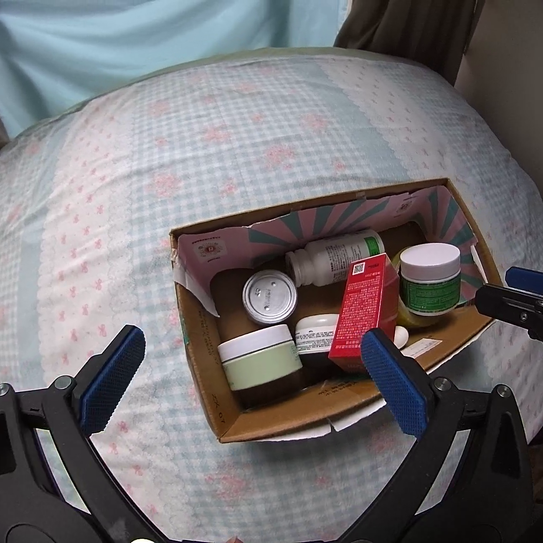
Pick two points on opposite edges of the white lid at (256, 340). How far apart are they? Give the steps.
Physical span ≈ 6.4 cm
Edges: (219, 353), (289, 330)
Span in pixels = √((289 - 219)² + (353 - 330)²) = 74 px
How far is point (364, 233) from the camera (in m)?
0.27
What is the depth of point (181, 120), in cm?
40.2
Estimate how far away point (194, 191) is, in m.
0.34
